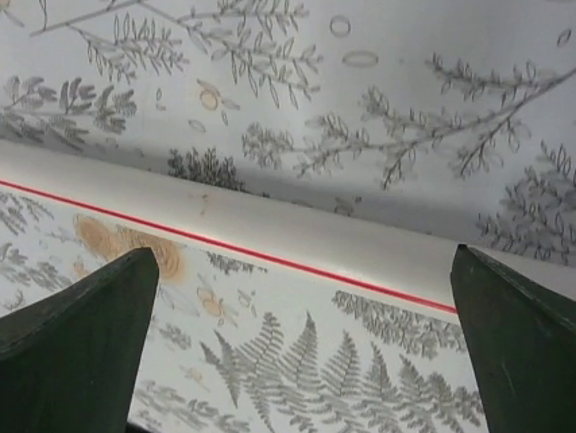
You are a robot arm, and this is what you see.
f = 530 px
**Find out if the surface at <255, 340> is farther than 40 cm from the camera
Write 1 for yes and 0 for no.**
0

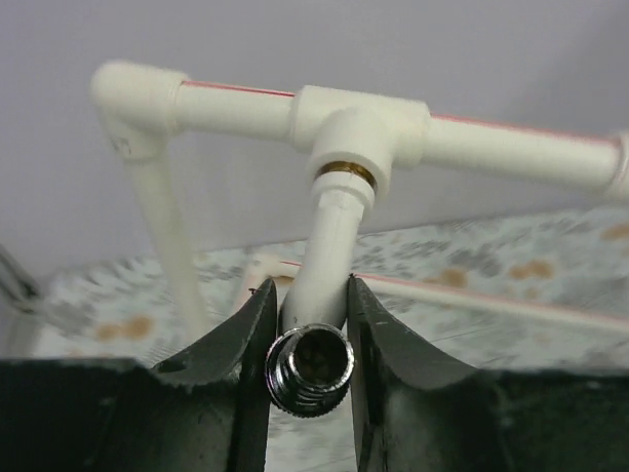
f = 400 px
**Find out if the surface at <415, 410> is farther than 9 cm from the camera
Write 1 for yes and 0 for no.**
0

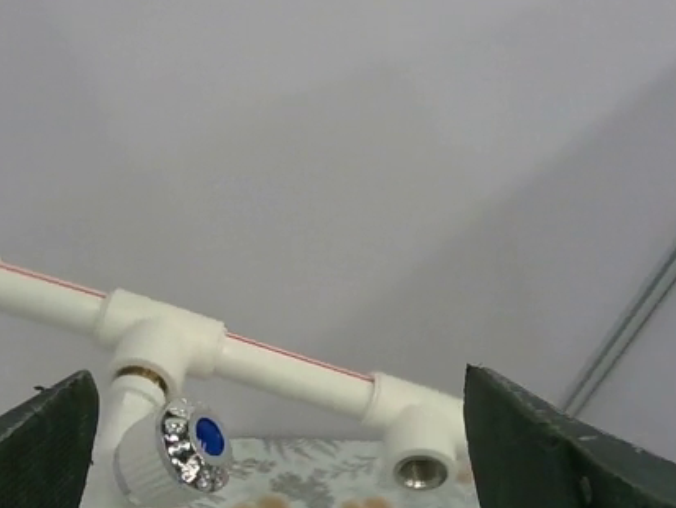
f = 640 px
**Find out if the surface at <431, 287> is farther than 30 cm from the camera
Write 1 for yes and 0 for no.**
1

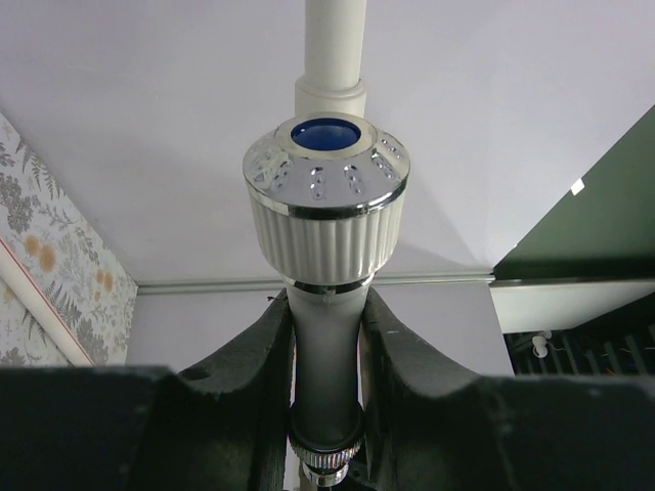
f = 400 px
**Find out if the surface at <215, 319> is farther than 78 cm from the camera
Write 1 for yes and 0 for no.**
1

